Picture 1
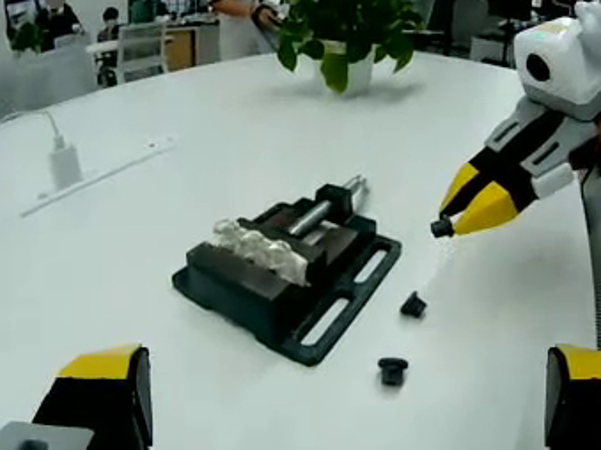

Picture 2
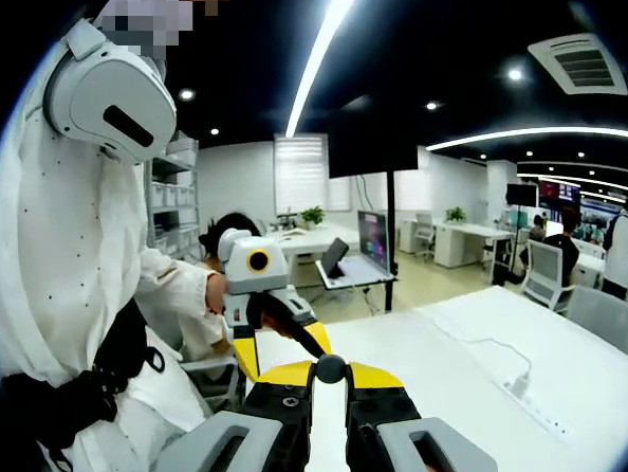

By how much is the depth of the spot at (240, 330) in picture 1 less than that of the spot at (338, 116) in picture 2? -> 82.0 centimetres
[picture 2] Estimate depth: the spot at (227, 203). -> Roughly 421.3 centimetres
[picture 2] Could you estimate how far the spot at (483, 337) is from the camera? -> Roughly 50.9 centimetres
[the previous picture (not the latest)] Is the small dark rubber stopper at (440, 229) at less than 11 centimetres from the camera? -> No
